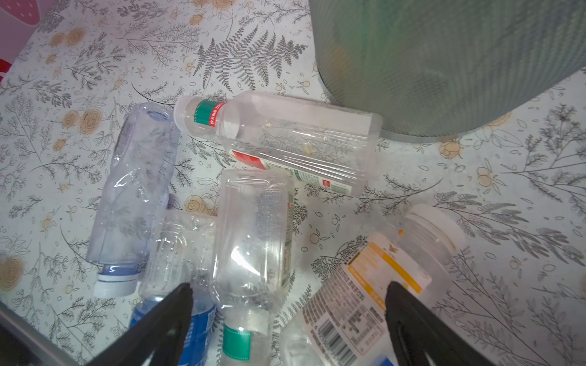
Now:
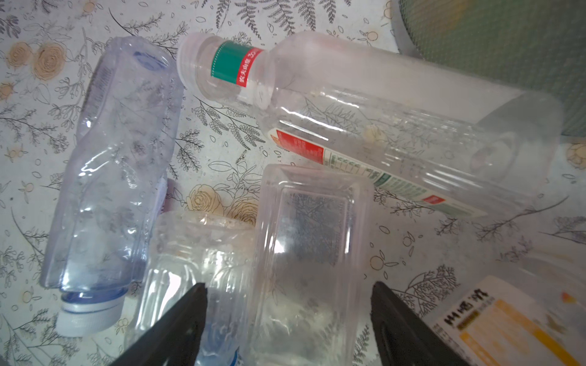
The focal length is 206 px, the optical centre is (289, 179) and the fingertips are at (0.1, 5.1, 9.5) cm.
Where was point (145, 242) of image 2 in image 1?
[152, 239]
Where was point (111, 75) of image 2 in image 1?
[132, 127]
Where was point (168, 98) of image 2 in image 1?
[170, 138]
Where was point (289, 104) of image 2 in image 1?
[251, 134]
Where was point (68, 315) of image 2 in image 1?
[101, 283]
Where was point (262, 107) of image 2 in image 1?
[233, 138]
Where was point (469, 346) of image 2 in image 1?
[350, 272]
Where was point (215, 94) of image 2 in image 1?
[200, 132]
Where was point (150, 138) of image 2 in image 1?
[157, 167]
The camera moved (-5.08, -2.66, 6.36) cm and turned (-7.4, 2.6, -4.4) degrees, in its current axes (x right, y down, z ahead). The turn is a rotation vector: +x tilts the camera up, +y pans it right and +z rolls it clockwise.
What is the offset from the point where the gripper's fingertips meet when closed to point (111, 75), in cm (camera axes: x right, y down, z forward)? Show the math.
In image 1: (132, 127)
Lens distortion: small
Corrected for the turn = (132, 127) rotated by (7.4, -2.6, 4.4) degrees = (115, 81)
Disparity in y = 81 - 75 = 6 px, too small to triangulate
Estimated depth ≈ 14.4 cm
Right of the camera ≈ -12.5 cm
Down from the camera ≈ -6.8 cm
Offset = (right, down, depth) - fingertips = (-12.5, -6.8, 14.4) - (0.1, 5.1, 9.5) = (-12.6, -11.9, 4.9) cm
Between the fingers? no
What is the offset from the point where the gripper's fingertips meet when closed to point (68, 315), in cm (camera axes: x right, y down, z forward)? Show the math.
In image 1: (101, 283)
Lens distortion: small
Corrected for the turn = (101, 283) rotated by (7.4, -2.6, 4.4) degrees = (87, 241)
Disparity in y = 241 - 315 = -74 px
Pixels from centre = 241 - 179 = 62 px
Depth = (focal length * move down - pixels from centre * move ahead) / disparity = (206 * (-2.66) - 62 * 6.36) / (-74) = (-547.96 - 394.32) / (-74) = -942.28 / (-74) = 12.7 cm
Right of the camera ≈ -13.7 cm
Down from the camera ≈ 7.9 cm
Offset = (right, down, depth) - fingertips = (-13.7, 7.9, 12.7) - (0.1, 5.1, 9.5) = (-13.8, 2.8, 3.2) cm
Between the fingers? no
